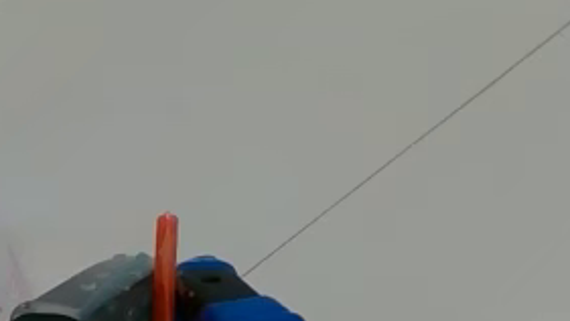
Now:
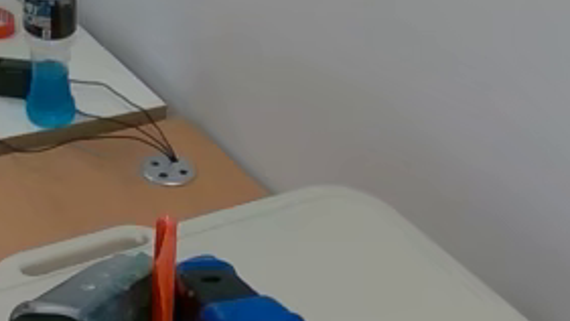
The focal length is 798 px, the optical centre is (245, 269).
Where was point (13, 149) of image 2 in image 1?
out of view
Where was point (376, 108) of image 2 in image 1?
out of view
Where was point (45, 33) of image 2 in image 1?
out of view
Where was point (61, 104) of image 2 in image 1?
out of view
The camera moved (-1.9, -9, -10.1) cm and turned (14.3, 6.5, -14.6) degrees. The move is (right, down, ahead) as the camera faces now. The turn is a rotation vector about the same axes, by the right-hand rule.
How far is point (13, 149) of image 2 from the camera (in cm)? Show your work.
Match in image 1: out of view, so can't triangulate
Estimated depth ≈ 108.1 cm
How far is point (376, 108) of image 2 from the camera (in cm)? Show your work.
Match in image 1: out of view, so can't triangulate
Estimated depth ≈ 86.4 cm
